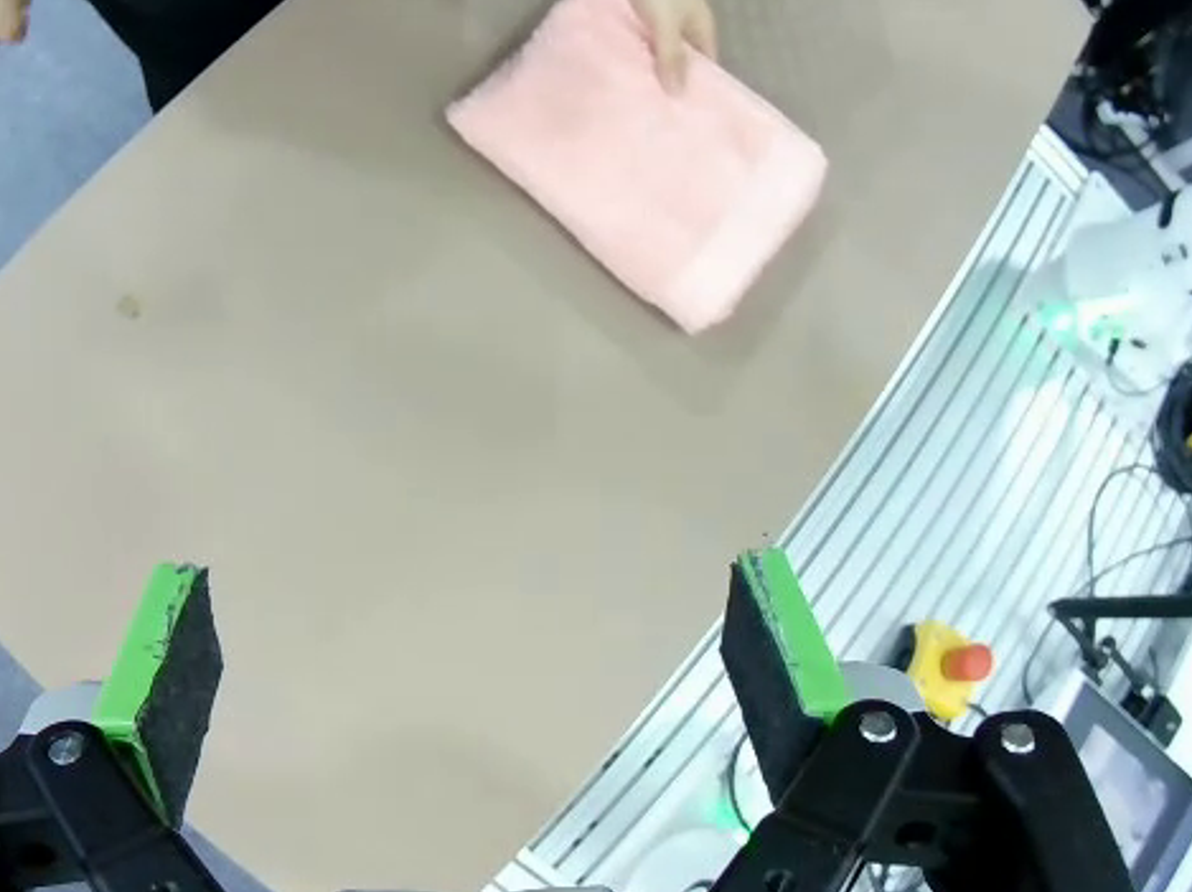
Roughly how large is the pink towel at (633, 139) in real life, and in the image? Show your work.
Real size ≈ 25.1 cm
Opposite edges: (527, 47), (771, 258)
Size in pixels = √((771 − 527)² + (258 − 47)²) = 323 px
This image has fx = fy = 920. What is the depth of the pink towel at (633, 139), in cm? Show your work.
Depth = focal length × real size / size in pixels = 920 × 25.1 / 323 = 71.5 cm
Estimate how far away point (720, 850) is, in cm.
70.9
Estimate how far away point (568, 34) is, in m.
0.71
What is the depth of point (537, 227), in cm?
72.9
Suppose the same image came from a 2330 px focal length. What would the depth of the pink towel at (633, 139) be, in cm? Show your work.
Depth = focal length × real size / size in pixels = 2330 × 25.1 / 323 = 181.1 cm
